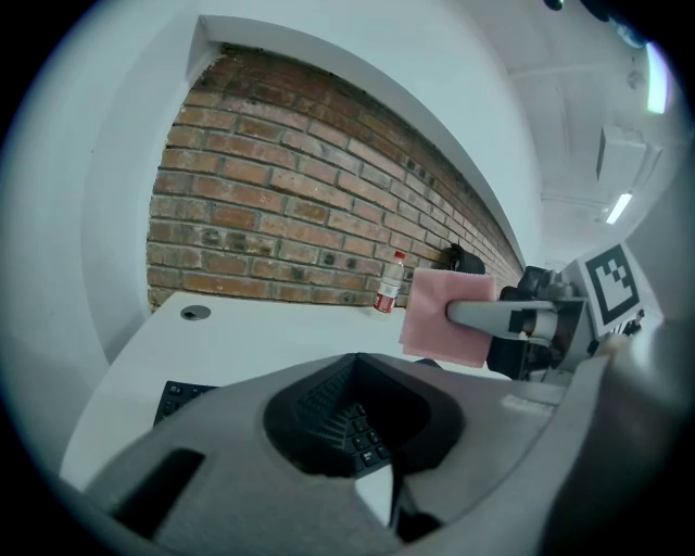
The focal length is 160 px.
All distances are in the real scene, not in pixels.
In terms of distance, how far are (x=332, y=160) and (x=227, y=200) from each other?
29.9 cm

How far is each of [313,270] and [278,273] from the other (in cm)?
10.0

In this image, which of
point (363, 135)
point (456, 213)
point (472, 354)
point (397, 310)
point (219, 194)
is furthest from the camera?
point (456, 213)

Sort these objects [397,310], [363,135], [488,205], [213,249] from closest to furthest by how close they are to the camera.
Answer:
[213,249] → [363,135] → [397,310] → [488,205]

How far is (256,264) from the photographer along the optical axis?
397mm

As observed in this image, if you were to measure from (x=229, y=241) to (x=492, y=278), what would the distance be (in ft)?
1.66

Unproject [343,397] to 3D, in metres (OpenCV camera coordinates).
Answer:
(-0.006, 0.076, 0.089)

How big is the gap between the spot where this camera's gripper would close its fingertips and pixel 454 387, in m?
0.06

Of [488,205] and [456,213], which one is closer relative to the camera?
[456,213]

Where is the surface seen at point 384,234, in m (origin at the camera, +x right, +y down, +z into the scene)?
(0.113, -0.151, 0.559)

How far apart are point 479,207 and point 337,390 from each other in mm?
1214

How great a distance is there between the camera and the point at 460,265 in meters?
0.64

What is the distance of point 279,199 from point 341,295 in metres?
0.35

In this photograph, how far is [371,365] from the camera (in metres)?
0.09

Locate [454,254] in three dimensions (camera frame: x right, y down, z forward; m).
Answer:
(0.532, -0.117, 0.776)

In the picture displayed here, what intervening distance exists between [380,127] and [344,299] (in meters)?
0.60

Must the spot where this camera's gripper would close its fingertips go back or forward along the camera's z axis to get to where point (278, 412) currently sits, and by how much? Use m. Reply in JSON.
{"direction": "back", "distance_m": 0.063}

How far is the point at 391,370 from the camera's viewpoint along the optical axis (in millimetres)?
82

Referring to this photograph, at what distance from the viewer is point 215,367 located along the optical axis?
18.5 cm

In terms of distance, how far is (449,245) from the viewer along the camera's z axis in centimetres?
76.5

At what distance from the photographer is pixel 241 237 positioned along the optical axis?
14.20 inches

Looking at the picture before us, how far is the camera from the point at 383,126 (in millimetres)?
433

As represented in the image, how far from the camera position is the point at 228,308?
336 mm

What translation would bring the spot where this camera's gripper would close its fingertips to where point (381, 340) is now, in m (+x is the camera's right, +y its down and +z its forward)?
(0.067, 0.111, 0.295)

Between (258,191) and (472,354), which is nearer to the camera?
(472,354)

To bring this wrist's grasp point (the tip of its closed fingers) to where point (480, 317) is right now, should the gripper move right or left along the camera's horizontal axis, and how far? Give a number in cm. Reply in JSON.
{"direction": "right", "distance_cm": 11.0}
